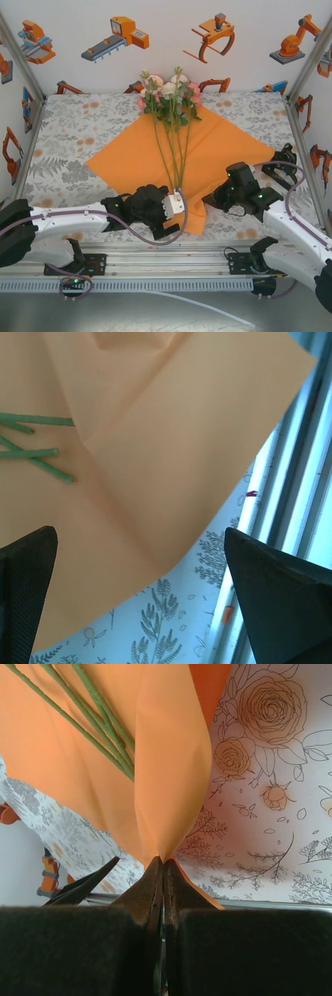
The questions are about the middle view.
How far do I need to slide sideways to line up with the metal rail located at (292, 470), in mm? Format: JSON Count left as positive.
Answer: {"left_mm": -110}
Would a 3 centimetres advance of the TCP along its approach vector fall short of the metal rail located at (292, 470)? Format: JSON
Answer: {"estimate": true}
